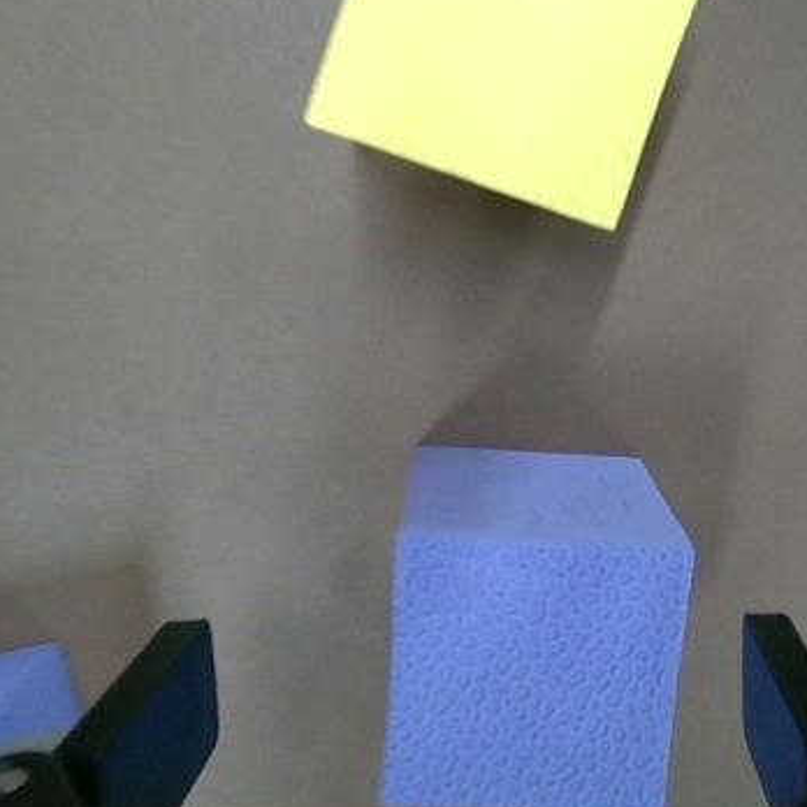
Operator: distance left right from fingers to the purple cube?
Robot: About 0.010 meters right.
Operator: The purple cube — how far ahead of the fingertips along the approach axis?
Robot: Roughly 0.008 meters ahead of the tips.
